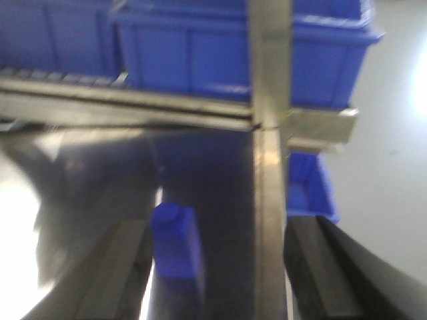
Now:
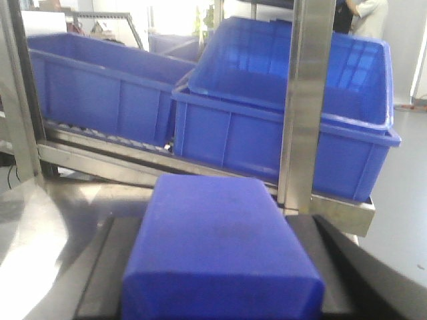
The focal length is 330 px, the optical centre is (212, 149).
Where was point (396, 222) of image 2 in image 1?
[367, 114]
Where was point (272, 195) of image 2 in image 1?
[246, 117]
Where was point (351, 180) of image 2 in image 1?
[328, 87]
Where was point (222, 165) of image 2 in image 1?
[188, 90]
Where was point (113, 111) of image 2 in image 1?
[46, 43]
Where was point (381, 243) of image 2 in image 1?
[354, 137]
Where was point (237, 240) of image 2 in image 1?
out of view
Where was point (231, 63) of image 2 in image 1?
out of view
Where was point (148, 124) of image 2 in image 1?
[92, 53]
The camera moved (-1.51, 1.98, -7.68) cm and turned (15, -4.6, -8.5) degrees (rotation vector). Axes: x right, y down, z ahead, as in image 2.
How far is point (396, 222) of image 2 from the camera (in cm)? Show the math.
Match in image 1: (367, 114)
Lens distortion: small
Without the rotation = (367, 114) rotated by (-15, 4.6, 8.5) degrees = (401, 228)
Parallax in y = 228 − 222 = 6 px, too small to triangulate
Depth by eye ≈ 186.8 cm
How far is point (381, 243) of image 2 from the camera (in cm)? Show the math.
Match in image 1: (354, 137)
Lens distortion: small
Without the rotation = (354, 137) rotated by (-15, 4.6, 8.5) degrees = (386, 251)
Parallax in y = 251 − 243 = 8 px, too small to triangulate
Depth by eye ≈ 168.6 cm
